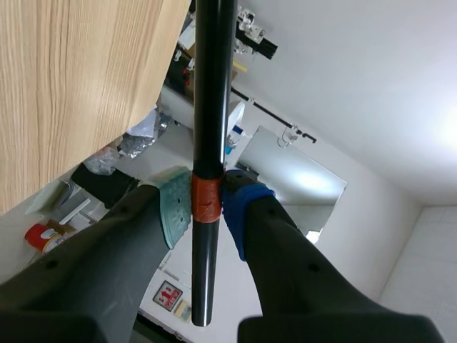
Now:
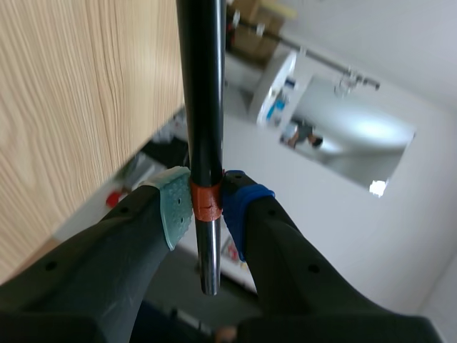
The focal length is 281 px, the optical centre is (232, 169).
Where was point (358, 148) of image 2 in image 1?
[296, 196]
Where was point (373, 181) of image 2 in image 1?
[309, 231]
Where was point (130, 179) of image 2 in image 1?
[60, 211]
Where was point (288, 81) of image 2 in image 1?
[236, 127]
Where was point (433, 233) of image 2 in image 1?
[360, 281]
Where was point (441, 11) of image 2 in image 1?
[364, 86]
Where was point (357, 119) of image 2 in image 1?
[296, 170]
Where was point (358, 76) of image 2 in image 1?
[298, 131]
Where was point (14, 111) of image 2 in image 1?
out of view
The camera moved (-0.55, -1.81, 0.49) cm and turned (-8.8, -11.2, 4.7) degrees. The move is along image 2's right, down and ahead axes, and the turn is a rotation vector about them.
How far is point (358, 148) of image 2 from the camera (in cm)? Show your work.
In image 1: (296, 196)
Lens distortion: small
Without the rotation = (296, 196) rotated by (8.8, 11.2, -4.7) degrees = (358, 145)
Disparity in y = 145 - 148 = -3 px, too small to triangulate
Depth ~ 222.5 cm
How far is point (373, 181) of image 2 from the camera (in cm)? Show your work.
In image 1: (309, 231)
Lens distortion: small
Without the rotation = (309, 231) rotated by (8.8, 11.2, -4.7) degrees = (373, 181)
Disparity in x = 373 - 373 = 0 px, too small to triangulate
Depth ~ 221.8 cm
